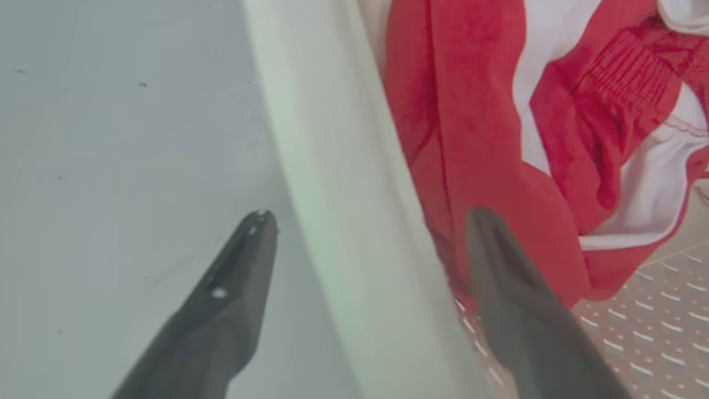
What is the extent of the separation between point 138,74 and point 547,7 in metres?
0.18

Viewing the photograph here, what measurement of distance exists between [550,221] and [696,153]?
7.1cm

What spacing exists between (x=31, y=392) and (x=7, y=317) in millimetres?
39

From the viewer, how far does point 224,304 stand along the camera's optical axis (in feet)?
0.26

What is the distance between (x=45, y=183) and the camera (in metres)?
0.23

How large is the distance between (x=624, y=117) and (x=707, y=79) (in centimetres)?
4.1

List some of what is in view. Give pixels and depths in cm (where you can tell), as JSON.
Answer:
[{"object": "garment", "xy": [475, 97], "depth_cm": 16.1}, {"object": "white side handle", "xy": [325, 148]}]

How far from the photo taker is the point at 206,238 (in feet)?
0.78

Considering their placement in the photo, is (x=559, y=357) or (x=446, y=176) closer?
(x=559, y=357)

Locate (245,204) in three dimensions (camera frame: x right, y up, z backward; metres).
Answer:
(-0.052, -0.003, -0.236)

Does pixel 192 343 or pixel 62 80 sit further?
pixel 62 80

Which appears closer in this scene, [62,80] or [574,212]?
[574,212]

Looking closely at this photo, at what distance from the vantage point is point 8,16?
0.22 meters

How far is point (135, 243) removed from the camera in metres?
0.24

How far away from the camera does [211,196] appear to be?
236mm

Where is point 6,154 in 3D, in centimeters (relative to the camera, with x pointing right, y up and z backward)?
(-16.3, 2.1, -23.3)

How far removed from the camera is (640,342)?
0.20 meters

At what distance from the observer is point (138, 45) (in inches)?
8.88
